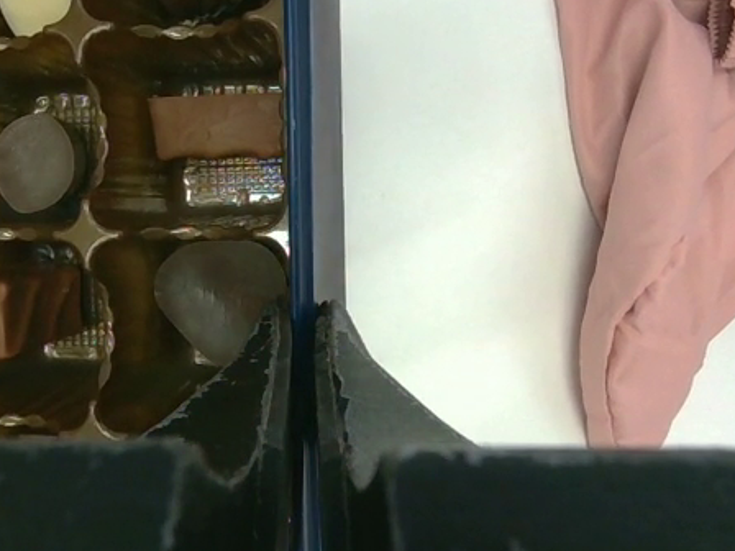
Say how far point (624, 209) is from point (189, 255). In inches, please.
11.1 in

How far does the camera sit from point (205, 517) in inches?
1.6 in

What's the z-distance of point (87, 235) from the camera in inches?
6.0 in

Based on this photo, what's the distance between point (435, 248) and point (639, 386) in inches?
5.7 in

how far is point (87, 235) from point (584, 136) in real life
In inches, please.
12.7 in

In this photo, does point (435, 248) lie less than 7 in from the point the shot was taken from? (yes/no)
No

